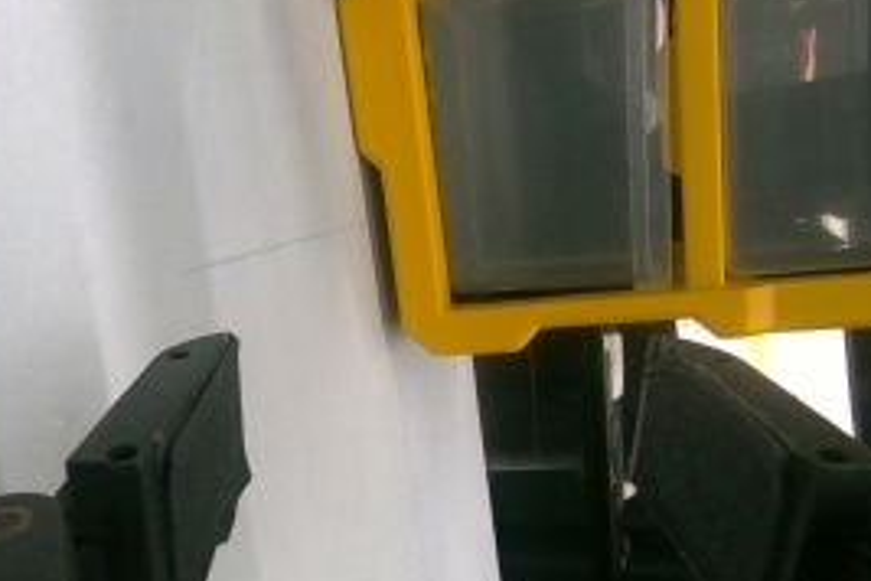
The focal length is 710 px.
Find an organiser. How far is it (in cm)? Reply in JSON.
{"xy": [543, 145], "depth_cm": 24.5}
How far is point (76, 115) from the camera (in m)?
0.12
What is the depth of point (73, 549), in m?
0.06
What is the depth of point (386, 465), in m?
0.27
